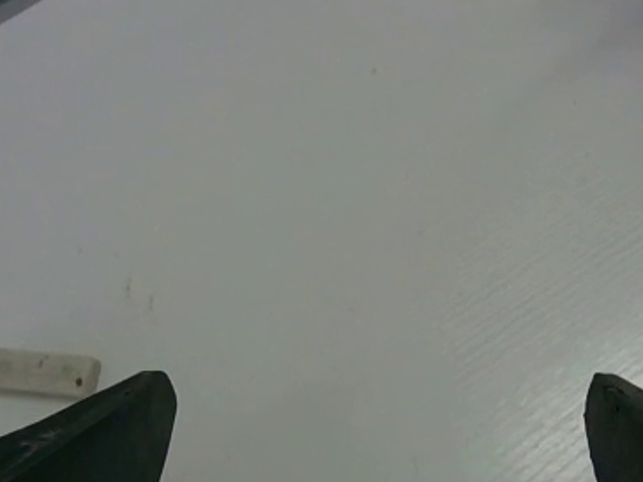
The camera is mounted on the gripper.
Is the white eraser left or right of the robot hand?
[A] right [B] left
[B] left
How far past the fingertips, in the pointing direction, is the white eraser?
[A] 0.176m [B] 0.441m [C] 0.278m [D] 0.111m
[D] 0.111m
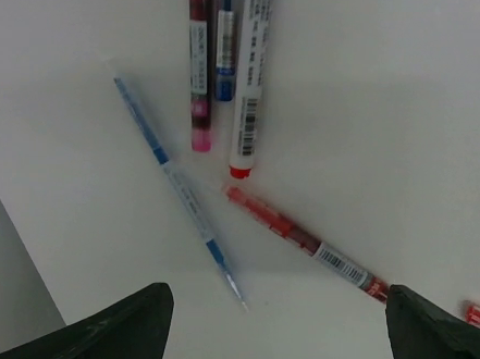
Is the red pen at <478, 317> left or right of the robot hand?
[A] right [B] left
[A] right
How far past the fingertips, in the pointing direction, is the red pen at <478, 317>?
[A] 0.027m [B] 0.053m
[A] 0.027m
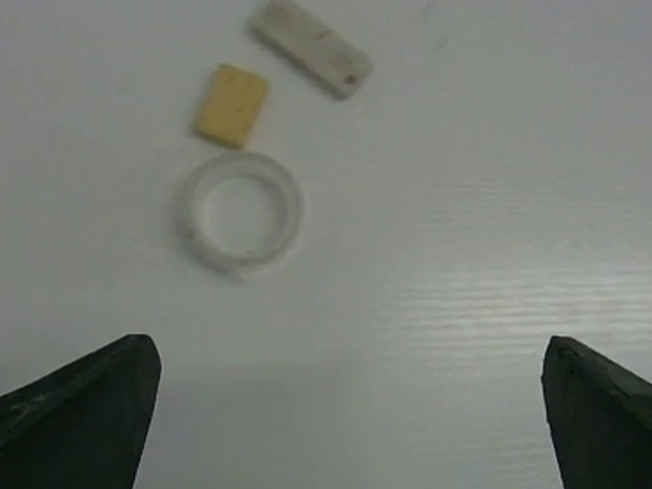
Is the beige block at <238, 92> left or right of the robot hand?
[A] right [B] left
[B] left
How far past the fingertips, in the pointing direction, is the beige block at <238, 92>?
[A] 0.284m [B] 0.168m
[B] 0.168m
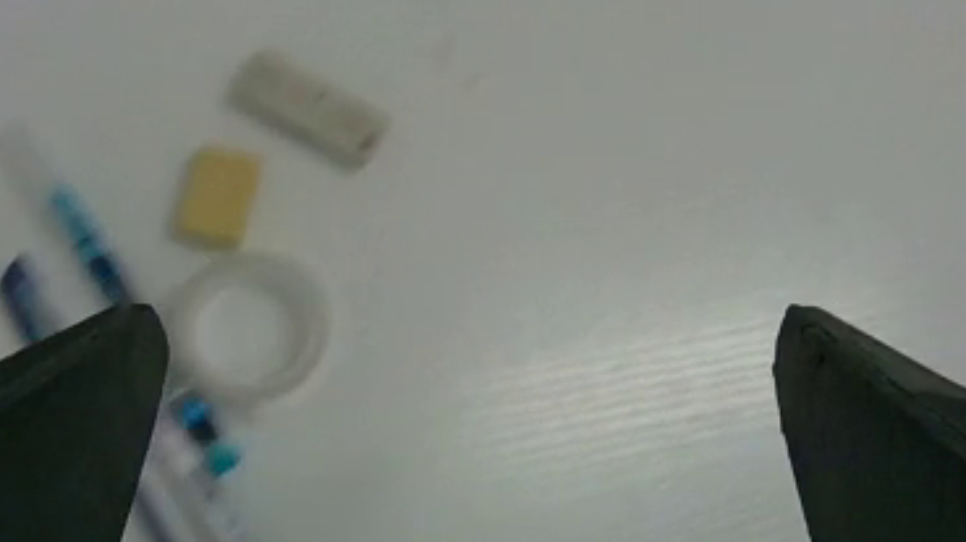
Is the beige eraser left or right of the robot hand?
[A] right [B] left
[B] left
How far past the fingertips, in the pointing direction, is the beige eraser?
[A] 0.318m [B] 0.669m [C] 0.151m
[C] 0.151m
